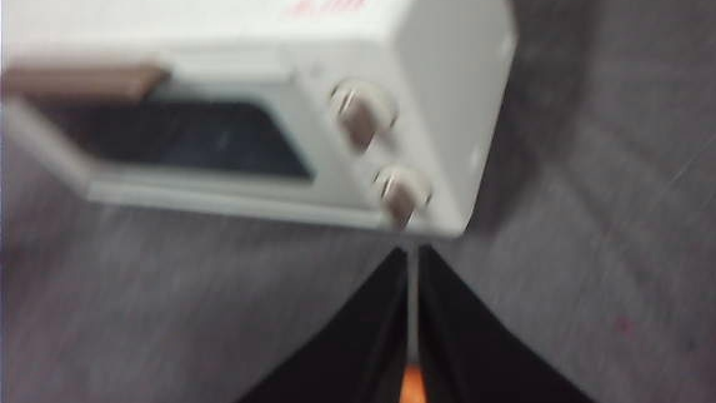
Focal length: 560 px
Hand frame: the point at <412, 401>'s up/down offset from the tool axis? Measure in inches. Reply in plain English.
Answer: Moving 7.2 inches down aligns it.
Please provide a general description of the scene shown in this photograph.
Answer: The blurry photograph shows a white, box-shaped object resembling a toy oven or microwave, with a dark window, a brown handle and knobs on its front. It rests on a dark grey surface. Black gripper fingers enter from the bottom edge, with a small patch of orange visible between them.
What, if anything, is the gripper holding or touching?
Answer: Unclear; something orange is visible between the fingers.
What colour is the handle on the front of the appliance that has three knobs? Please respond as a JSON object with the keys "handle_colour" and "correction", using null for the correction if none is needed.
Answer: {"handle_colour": "brown", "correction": "The appliance has two visible knobs, not three."}
